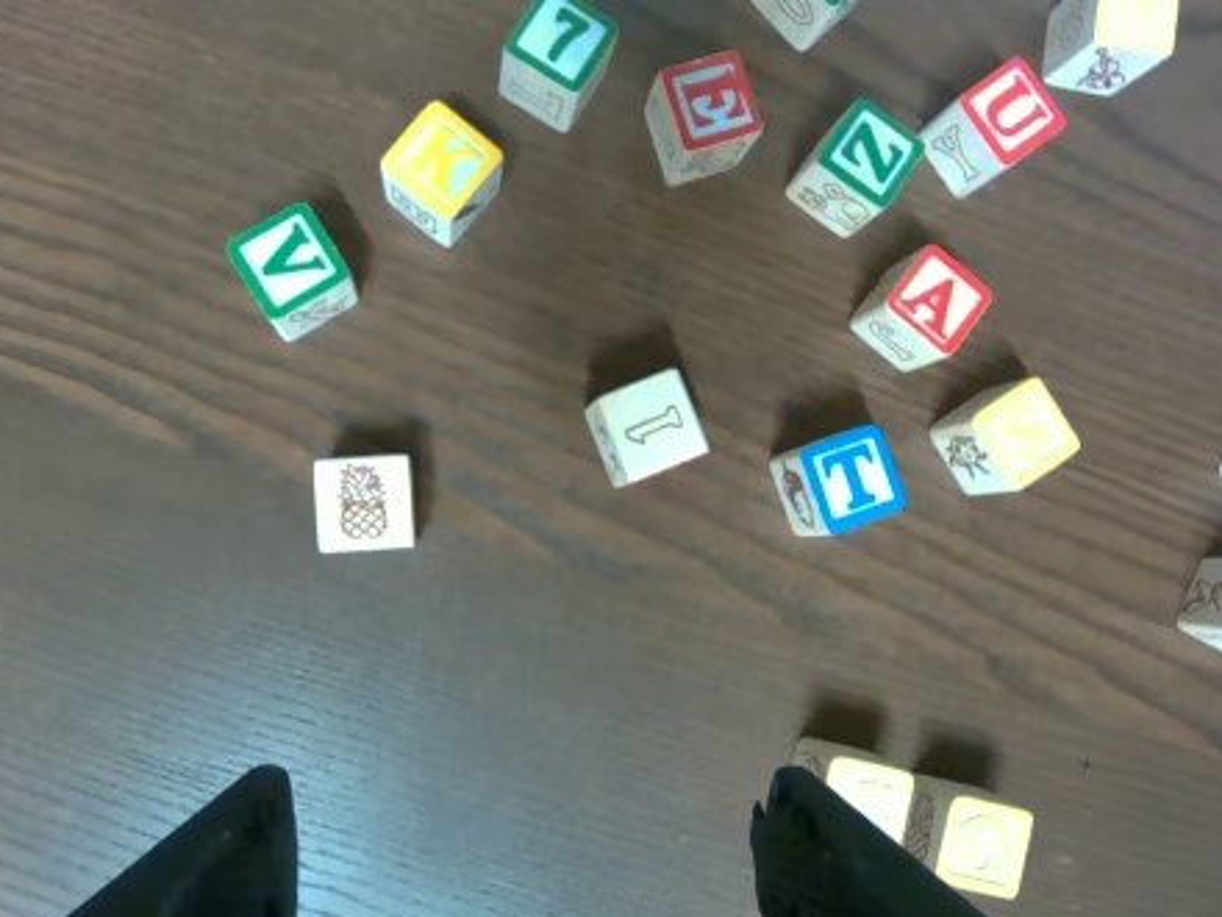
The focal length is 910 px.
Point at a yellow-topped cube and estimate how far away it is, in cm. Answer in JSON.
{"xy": [442, 162], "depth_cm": 29.7}
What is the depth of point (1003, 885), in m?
0.301
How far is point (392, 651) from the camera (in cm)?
31.8
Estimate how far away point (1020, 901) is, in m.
0.332
